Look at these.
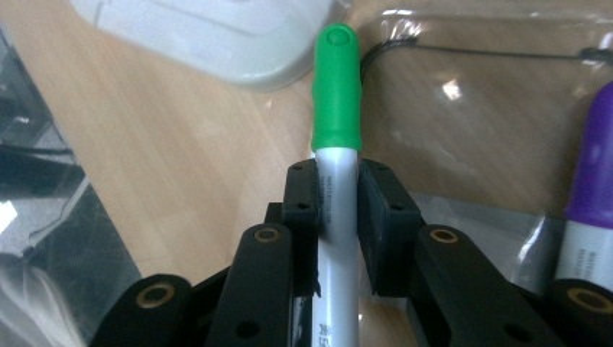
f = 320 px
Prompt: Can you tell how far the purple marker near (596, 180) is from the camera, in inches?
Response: 3.9 in

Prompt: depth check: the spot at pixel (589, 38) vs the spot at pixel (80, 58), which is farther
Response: the spot at pixel (80, 58)

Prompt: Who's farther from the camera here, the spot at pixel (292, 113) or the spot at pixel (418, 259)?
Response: the spot at pixel (292, 113)

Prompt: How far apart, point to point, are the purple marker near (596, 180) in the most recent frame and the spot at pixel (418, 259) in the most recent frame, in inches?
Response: 3.0 in

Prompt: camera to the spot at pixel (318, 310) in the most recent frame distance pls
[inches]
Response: 3.6 in

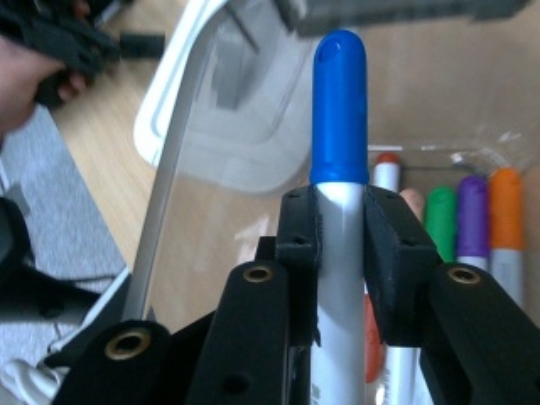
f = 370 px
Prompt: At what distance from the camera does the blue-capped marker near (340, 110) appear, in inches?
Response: 4.0 in

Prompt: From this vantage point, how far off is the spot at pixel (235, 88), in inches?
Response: 7.1 in

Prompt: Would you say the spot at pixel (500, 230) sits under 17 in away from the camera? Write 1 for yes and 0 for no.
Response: 1

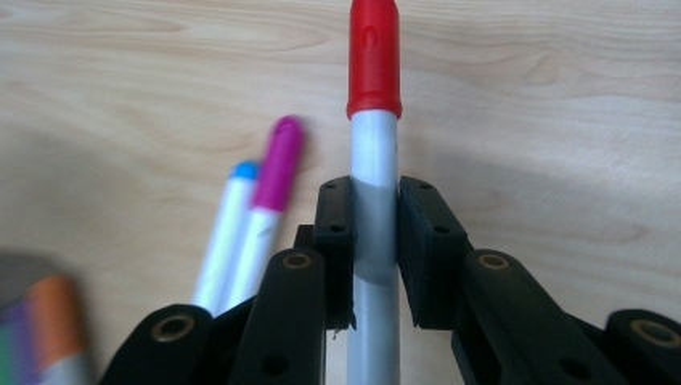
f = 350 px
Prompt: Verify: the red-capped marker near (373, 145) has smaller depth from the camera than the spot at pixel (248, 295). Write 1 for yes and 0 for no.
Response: 1

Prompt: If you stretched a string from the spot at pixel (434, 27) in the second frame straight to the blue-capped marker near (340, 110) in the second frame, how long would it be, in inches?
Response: 3.6 in

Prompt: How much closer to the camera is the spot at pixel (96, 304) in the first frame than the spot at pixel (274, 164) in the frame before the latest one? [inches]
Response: 2.8 in

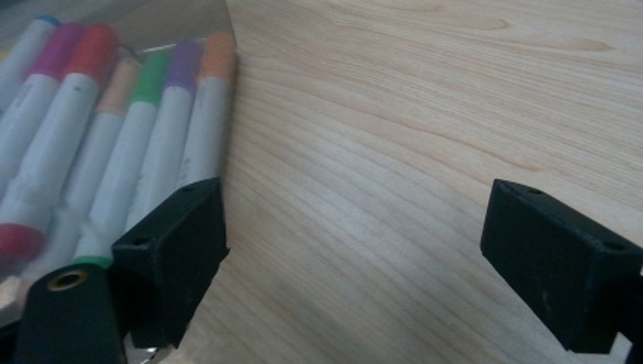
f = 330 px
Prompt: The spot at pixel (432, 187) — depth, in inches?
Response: 5.3 in

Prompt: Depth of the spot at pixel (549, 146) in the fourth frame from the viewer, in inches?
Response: 5.4 in

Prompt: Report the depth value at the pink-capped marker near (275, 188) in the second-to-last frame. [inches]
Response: 6.3 in

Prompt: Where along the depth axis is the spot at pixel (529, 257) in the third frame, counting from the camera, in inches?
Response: 5.5 in

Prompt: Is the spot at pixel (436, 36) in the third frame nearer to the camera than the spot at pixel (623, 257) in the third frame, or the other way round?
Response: the spot at pixel (623, 257) in the third frame

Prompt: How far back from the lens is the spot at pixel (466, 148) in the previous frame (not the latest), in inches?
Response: 6.0 in

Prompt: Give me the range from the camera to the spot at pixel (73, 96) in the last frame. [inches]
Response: 6.0 in

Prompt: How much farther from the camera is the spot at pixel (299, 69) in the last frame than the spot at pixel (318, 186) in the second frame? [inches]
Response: 3.6 in

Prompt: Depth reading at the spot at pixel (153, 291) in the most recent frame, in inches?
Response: 2.5 in

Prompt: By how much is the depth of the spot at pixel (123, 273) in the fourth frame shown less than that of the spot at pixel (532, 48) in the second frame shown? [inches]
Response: 3.9 in

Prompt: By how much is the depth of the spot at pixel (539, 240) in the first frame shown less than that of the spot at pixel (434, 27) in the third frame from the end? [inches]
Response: 1.4 in

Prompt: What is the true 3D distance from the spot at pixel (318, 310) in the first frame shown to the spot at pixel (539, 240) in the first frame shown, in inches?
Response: 3.7 in

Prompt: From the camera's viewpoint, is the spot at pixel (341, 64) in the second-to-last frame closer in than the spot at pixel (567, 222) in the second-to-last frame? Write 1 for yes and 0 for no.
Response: 0

